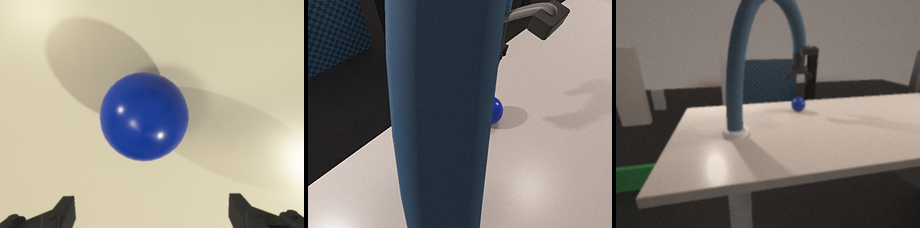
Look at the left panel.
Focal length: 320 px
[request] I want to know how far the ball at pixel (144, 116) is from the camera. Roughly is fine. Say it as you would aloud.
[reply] twenty-one centimetres
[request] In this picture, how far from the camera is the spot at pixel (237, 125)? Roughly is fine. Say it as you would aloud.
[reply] twenty-eight centimetres
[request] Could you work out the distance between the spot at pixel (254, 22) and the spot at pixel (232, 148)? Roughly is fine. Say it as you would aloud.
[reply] eleven centimetres
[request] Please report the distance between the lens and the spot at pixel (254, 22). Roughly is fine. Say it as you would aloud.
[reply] twenty-five centimetres
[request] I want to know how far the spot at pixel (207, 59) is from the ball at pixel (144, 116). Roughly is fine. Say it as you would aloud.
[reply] eight centimetres
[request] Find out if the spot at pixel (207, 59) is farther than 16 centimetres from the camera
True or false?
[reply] true
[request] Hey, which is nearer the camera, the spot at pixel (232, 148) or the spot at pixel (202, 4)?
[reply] the spot at pixel (202, 4)
